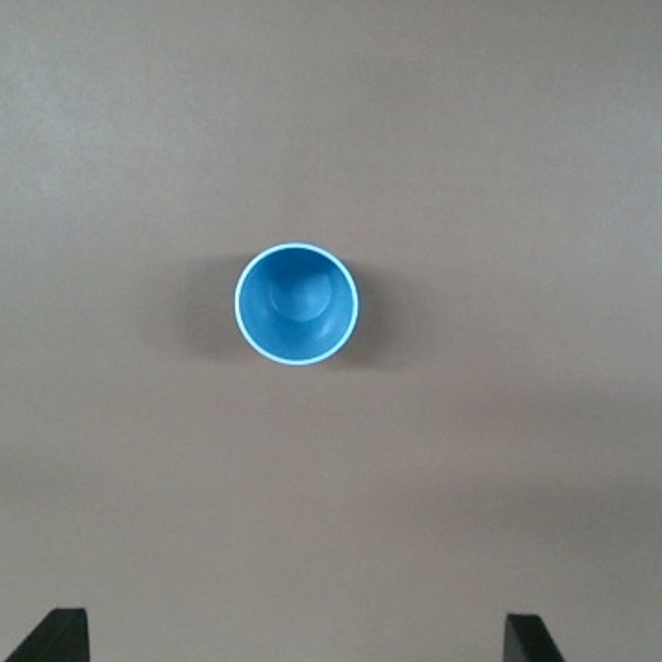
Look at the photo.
Give me the in-plane correction for aiming the gripper at the cup at (298, 305). (Unit: m) No need to be exact. Just the number. Positive means right and up. -> -0.03, 0.07
Along the direction of approach, how far does the cup at (298, 305) lie ahead of the tips, in m? No need to be exact. Just the number. -> 0.40
